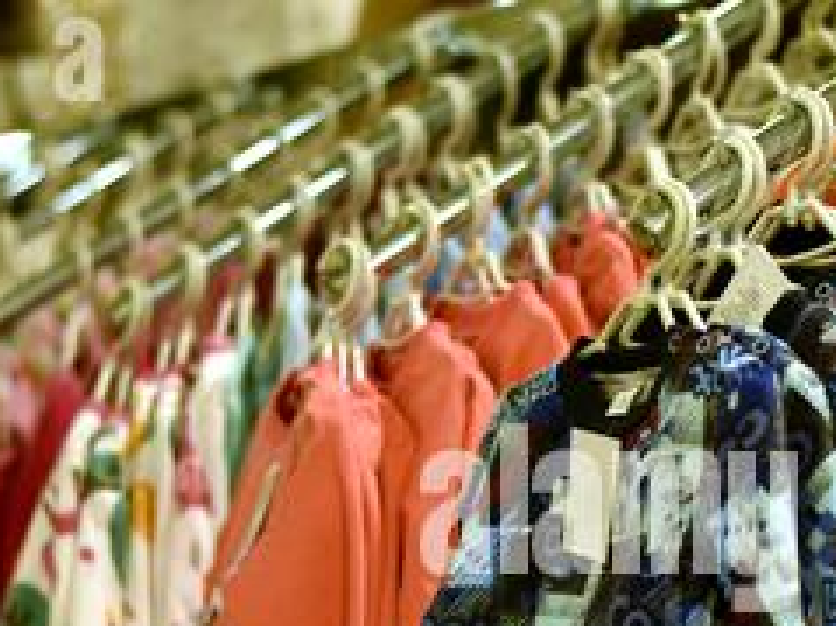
Compute the depth of the price tag seen at (589, 494) in camera coordinates. Reply in plain English. Approximately 6.1 ft.
